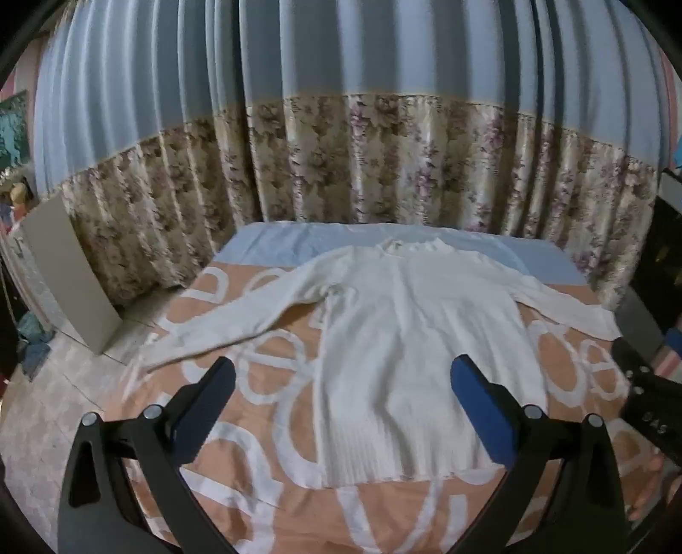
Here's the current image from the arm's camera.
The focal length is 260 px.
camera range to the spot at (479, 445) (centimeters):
25
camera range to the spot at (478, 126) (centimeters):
67
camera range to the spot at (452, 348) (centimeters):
38
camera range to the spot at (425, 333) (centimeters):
41
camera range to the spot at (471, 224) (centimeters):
86
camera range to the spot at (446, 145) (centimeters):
74
